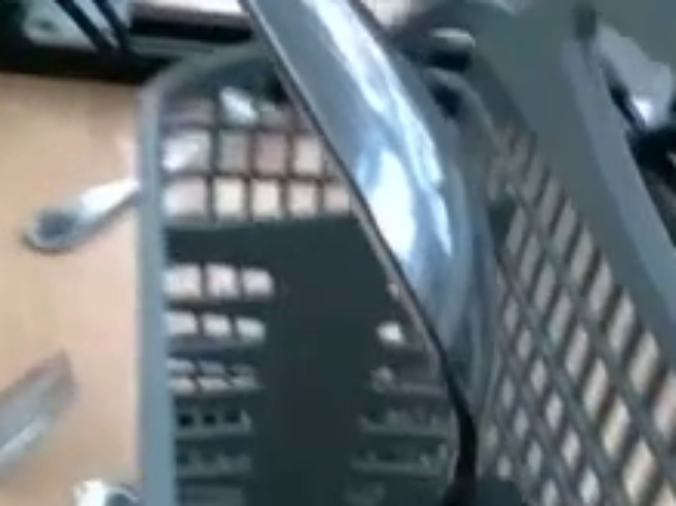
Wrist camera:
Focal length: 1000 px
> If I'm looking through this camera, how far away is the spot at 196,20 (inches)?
24
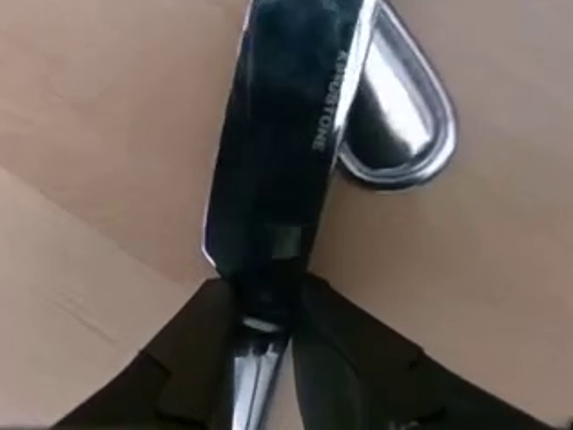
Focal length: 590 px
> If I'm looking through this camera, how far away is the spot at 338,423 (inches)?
3
